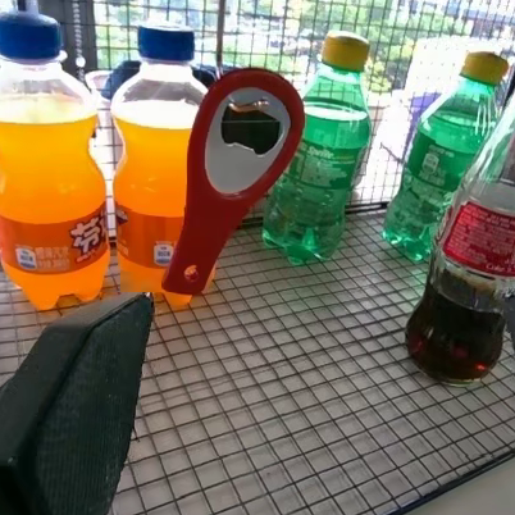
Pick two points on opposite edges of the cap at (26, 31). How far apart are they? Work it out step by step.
Physical span ≈ 2.1 cm
Edges: (26, 12), (26, 59)
Apparent span = 59 - 12 = 47 px
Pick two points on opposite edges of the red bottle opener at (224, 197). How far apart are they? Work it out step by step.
Physical span ≈ 9.7 cm
Edges: (192, 294), (267, 70)
Apparent span = √((267 - 192)² + (294 - 70)²) = 236 px
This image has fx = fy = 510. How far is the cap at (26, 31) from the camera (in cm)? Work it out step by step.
Depth = focal length × physical span / apparent span = 510 × 2.1 / 47 = 22.8 cm
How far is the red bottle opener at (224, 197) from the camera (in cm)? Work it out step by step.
Depth = focal length × physical span / apparent span = 510 × 9.7 / 236 = 21.0 cm
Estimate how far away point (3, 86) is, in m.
0.24
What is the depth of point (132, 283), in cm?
30.4
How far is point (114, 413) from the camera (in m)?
0.08
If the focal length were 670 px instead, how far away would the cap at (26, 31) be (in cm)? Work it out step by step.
Depth = focal length × physical span / apparent span = 670 × 2.1 / 47 = 29.9 cm
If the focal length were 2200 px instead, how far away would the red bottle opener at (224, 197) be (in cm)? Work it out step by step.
Depth = focal length × physical span / apparent span = 2200 × 9.7 / 236 = 90.4 cm
